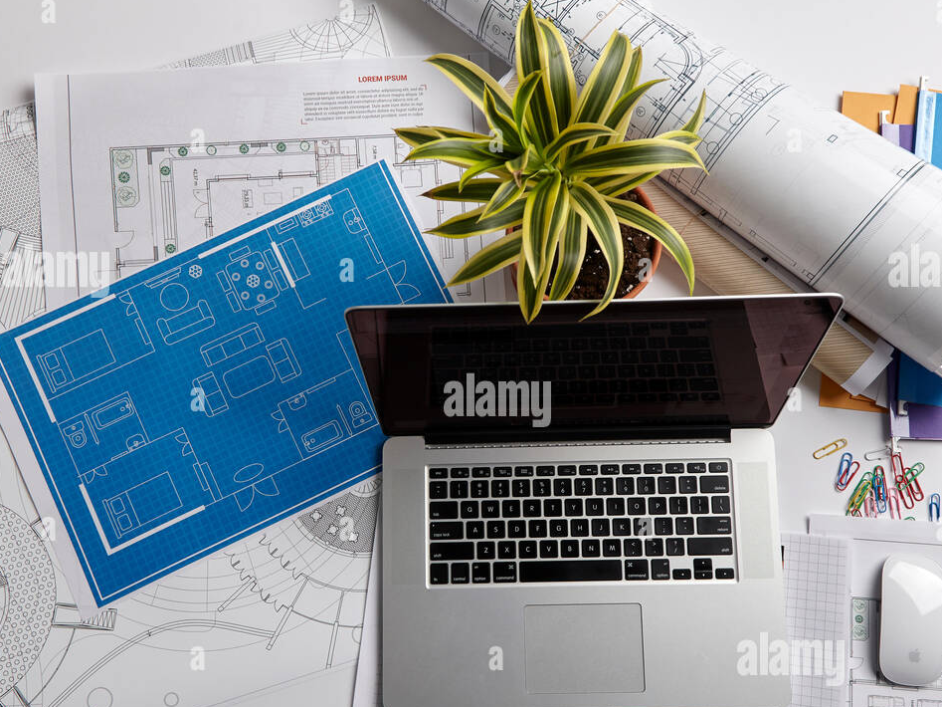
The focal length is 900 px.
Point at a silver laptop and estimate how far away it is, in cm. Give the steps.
Position in the image: (582, 500)
Edge pixels: (384, 706), (807, 294)
Apparent span = sqrt((807 - 384)**2 + (706 - 294)**2) = 590 px
Actual span ~ 50.1 cm
Depth = focal length * actual span / apparent span = 900 * 50.1 / 590 = 76.4 cm
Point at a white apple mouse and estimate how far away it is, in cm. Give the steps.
Position in the image: (912, 620)
Edge pixels: (912, 684), (914, 557)
Apparent span = sqrt((914 - 912)**2 + (684 - 557)**2) = 127 px
Actual span ~ 10.8 cm
Depth = focal length * actual span / apparent span = 900 * 10.8 / 127 = 76.5 cm
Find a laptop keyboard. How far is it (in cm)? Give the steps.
Position in the image: (579, 523)
Edge pixels: (427, 526), (731, 518)
Apparent span = sqrt((731 - 427)**2 + (526 - 518)**2) = 304 px
Actual span ~ 26.3 cm
Depth = focal length * actual span / apparent span = 900 * 26.3 / 304 = 77.9 cm
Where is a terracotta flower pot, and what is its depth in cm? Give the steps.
Position in the image: (653, 254)
Edge pixels: (510, 280), (660, 245)
Apparent span = sqrt((660 - 510)**2 + (280 - 245)**2) = 154 px
Actual span ~ 12.5 cm
Depth = focal length * actual span / apparent span = 900 * 12.5 / 154 = 73.1 cm
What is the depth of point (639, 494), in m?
0.78
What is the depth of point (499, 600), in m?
0.77
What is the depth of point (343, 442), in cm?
80.9
